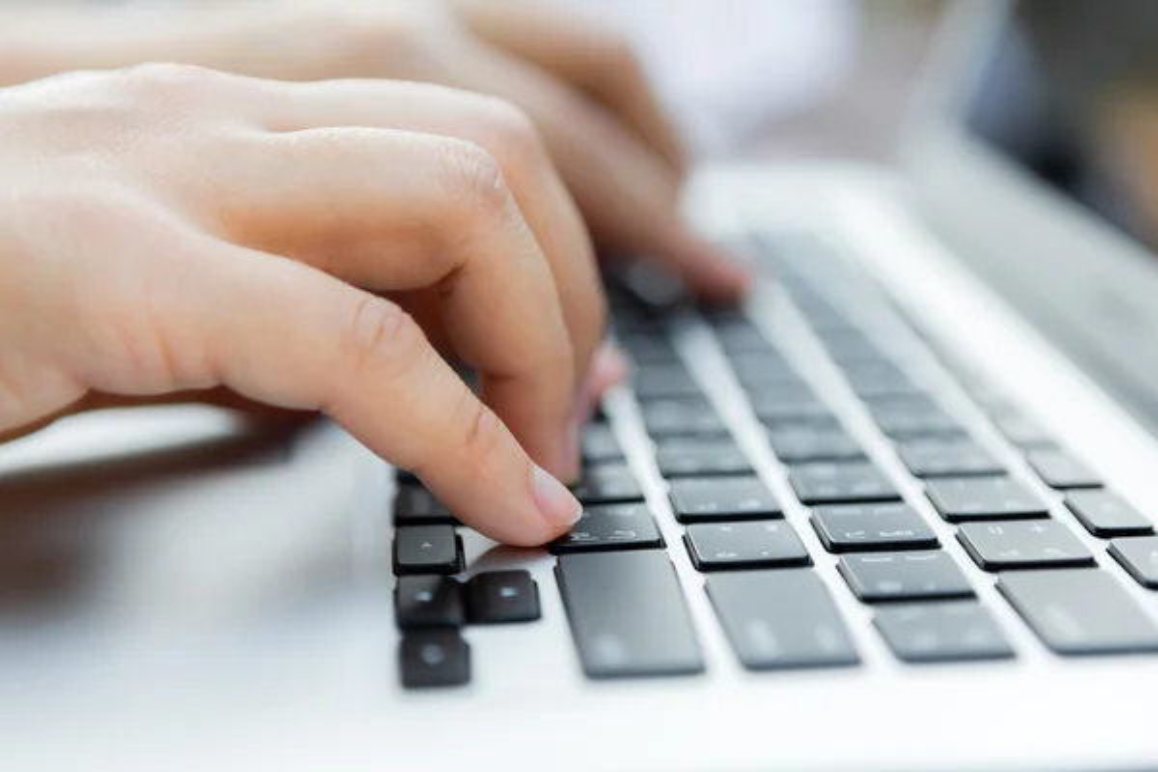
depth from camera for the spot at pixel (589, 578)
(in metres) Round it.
0.26

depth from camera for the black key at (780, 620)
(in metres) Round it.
0.24

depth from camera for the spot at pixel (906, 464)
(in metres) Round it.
0.30

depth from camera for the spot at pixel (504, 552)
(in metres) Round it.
0.26

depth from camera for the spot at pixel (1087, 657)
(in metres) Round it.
0.24

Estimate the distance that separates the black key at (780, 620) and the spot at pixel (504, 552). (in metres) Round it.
0.04

